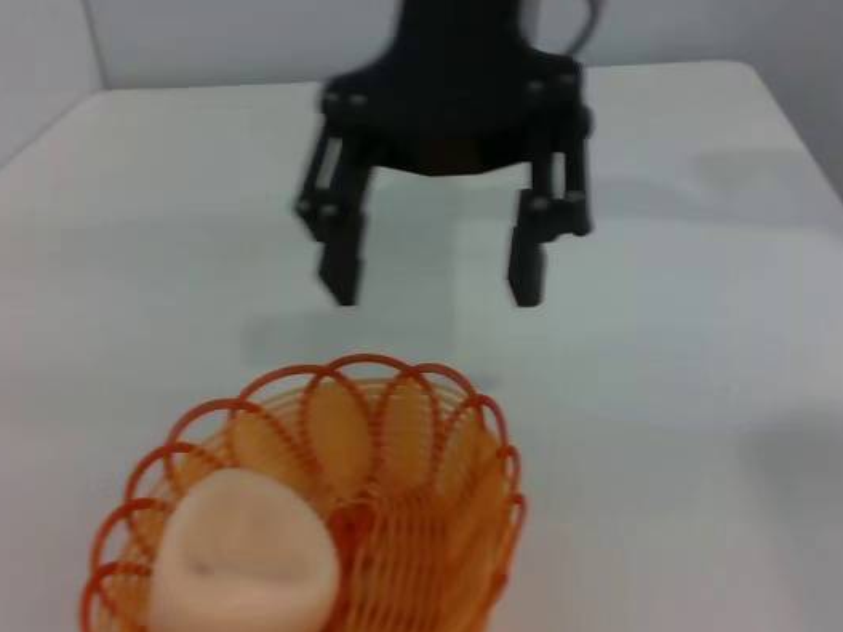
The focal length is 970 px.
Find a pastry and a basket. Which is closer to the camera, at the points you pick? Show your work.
Pastry: pixel (242, 576), depth ≈ 28.6 cm
Basket: pixel (394, 464), depth ≈ 37.7 cm
Compare the depths: 28.6 < 37.7
Closer to the camera: pastry
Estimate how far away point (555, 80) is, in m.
0.350
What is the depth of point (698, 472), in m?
0.390
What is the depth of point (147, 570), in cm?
31.5
